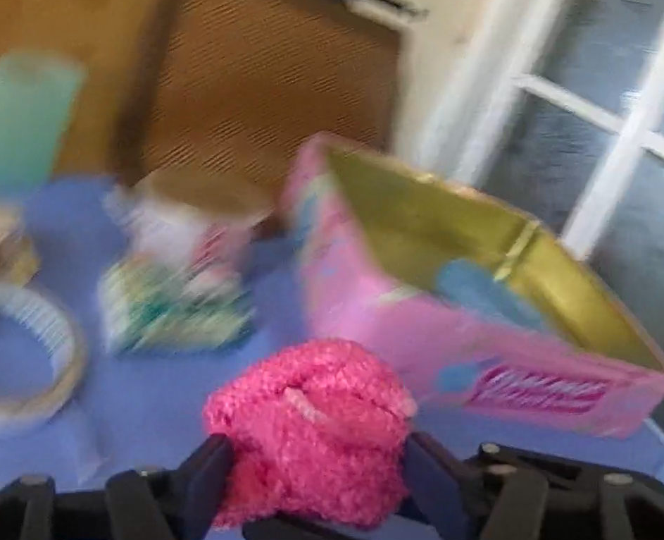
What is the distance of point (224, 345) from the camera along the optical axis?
28.2 centimetres

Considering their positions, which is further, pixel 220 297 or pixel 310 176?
pixel 310 176

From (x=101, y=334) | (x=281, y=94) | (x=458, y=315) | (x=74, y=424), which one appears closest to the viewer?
(x=74, y=424)

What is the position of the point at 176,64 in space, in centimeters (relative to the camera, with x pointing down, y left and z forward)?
(-20.6, 15.2, 47.7)

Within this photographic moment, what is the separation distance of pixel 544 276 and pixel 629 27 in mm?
368

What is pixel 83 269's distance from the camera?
0.303 metres

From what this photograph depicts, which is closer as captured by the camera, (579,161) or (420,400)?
(420,400)

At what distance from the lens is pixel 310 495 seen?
12.5cm

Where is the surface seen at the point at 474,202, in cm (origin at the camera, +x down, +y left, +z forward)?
(-8.0, -16.4, 59.1)

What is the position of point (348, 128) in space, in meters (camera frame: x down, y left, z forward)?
(-0.178, -0.020, 0.642)

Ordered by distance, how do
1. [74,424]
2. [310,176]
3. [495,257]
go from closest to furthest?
[74,424], [310,176], [495,257]

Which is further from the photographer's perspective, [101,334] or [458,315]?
[458,315]

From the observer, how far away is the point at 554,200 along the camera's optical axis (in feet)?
2.193

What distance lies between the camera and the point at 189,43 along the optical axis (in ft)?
1.555

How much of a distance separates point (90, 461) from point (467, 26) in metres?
0.746

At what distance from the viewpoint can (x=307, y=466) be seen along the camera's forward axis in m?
0.126

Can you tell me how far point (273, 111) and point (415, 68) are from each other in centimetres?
24.9

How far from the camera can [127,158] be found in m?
0.491

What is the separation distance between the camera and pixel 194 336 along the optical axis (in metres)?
0.267

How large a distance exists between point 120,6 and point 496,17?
51.3 centimetres

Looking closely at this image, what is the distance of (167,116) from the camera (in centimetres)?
49.7

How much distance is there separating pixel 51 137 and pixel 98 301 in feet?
0.640

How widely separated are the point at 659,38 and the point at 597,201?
244 mm
